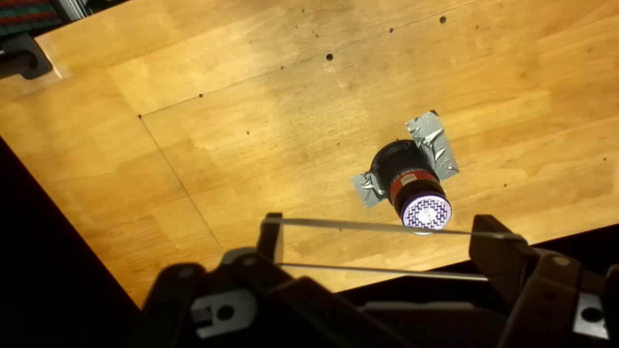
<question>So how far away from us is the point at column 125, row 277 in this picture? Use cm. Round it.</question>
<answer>The depth of the point at column 125, row 277 is 69 cm.</answer>
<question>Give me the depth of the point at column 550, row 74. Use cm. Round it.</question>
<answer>The camera sees the point at column 550, row 74 at a depth of 52 cm.</answer>
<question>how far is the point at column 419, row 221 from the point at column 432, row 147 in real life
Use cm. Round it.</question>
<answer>The vector from the point at column 432, row 147 to the point at column 419, row 221 has a length of 15 cm.</answer>
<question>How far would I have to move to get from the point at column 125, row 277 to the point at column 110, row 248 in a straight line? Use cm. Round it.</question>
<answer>The actual distance between the point at column 125, row 277 and the point at column 110, row 248 is close to 7 cm.</answer>
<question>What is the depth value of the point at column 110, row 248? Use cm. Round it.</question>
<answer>The camera sees the point at column 110, row 248 at a depth of 66 cm.</answer>
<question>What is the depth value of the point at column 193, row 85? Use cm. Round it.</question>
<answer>The z-distance from the camera to the point at column 193, row 85 is 52 cm.</answer>
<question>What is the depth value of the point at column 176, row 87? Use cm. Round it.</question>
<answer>Looking through the camera, the point at column 176, row 87 is about 52 cm away.</answer>
